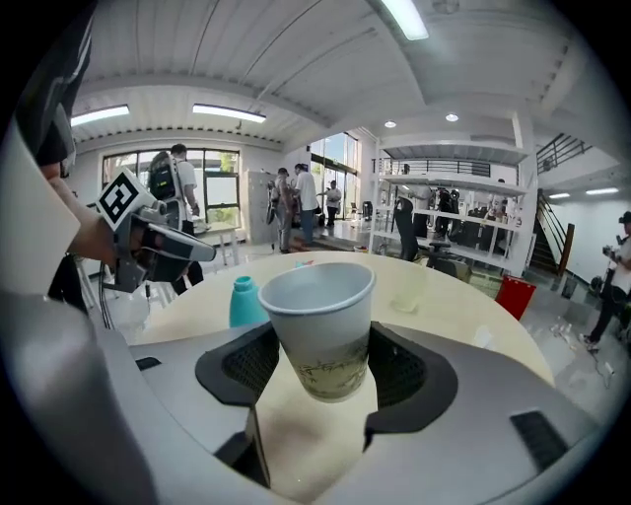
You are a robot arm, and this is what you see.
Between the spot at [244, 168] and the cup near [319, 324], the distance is 460.0 cm.
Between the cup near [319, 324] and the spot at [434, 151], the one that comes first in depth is the cup near [319, 324].
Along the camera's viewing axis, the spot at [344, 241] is 340.9 cm out.
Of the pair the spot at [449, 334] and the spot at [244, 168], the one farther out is the spot at [244, 168].
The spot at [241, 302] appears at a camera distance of 17.6 cm.
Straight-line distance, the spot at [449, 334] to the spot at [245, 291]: 40.7 cm.
